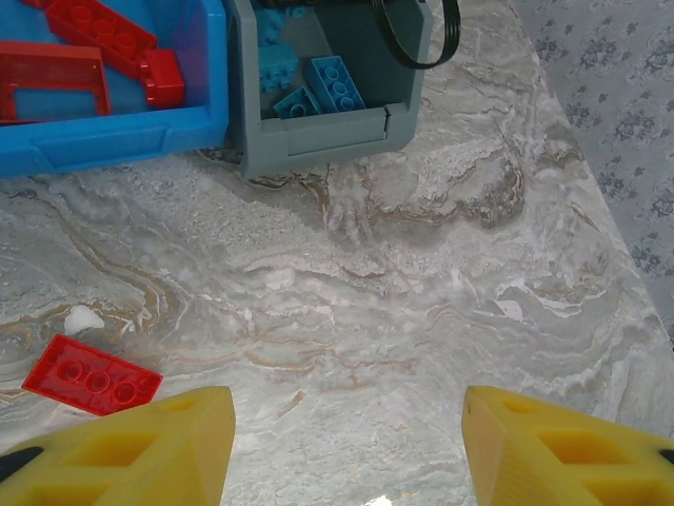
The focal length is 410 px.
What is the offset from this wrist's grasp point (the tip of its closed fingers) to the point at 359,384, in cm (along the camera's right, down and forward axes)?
(1.2, 6.6, 22.7)

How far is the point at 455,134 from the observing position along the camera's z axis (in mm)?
448

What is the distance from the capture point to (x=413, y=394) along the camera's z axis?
0.336 m

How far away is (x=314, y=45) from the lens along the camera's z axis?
39.9 centimetres

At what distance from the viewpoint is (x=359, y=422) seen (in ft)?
1.021

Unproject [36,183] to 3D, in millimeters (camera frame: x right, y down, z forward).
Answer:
(-202, -46, 270)

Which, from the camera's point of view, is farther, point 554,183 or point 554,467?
point 554,183

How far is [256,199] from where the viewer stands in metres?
0.331

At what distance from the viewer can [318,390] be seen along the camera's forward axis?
306 millimetres

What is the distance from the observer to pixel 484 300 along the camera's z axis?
395 millimetres

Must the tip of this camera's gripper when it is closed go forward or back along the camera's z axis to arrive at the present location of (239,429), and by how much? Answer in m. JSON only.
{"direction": "forward", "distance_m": 0.183}

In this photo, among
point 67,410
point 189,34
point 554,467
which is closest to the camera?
point 554,467

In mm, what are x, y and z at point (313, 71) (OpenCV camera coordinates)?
(-26, -162, 366)

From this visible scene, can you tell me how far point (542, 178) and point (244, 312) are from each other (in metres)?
0.384

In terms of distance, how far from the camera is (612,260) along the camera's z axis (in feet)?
1.624

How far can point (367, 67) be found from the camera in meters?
0.366

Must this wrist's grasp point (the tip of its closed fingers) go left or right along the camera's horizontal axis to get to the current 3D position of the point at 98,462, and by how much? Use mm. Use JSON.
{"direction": "left", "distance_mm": 42}

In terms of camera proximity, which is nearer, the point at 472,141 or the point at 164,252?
the point at 164,252

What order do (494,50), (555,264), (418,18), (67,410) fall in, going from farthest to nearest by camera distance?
1. (494,50)
2. (555,264)
3. (418,18)
4. (67,410)

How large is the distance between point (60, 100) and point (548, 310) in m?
0.465

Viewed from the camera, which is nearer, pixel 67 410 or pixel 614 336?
pixel 67 410

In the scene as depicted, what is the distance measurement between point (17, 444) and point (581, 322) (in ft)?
1.606

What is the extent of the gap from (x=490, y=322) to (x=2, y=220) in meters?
0.388

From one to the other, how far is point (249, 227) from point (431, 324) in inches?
6.95

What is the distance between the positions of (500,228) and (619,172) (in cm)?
27.3

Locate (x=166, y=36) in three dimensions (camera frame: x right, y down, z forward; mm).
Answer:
(-132, -164, 309)

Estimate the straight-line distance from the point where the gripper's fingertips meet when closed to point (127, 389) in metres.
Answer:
0.198
